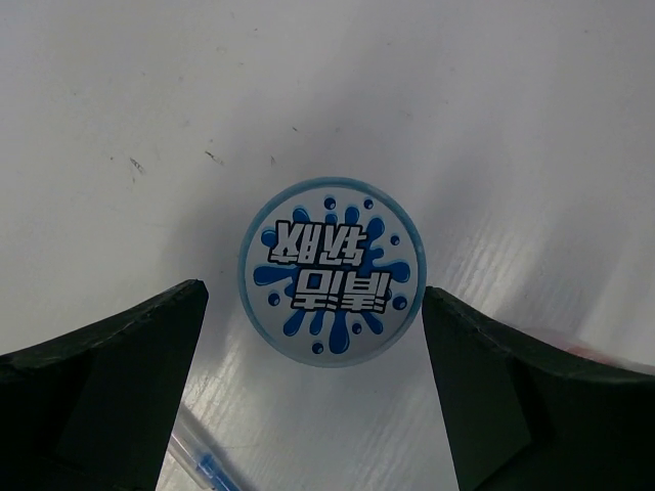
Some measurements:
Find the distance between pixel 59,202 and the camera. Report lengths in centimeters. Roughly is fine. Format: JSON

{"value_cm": 19}

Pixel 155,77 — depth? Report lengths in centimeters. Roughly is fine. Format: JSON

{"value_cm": 20}

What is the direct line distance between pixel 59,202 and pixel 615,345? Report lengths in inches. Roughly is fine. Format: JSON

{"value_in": 12}

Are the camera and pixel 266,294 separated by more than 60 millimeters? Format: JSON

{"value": true}

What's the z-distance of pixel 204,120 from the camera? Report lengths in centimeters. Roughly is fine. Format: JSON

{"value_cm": 20}

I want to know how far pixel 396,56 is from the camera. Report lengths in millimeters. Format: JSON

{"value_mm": 213}

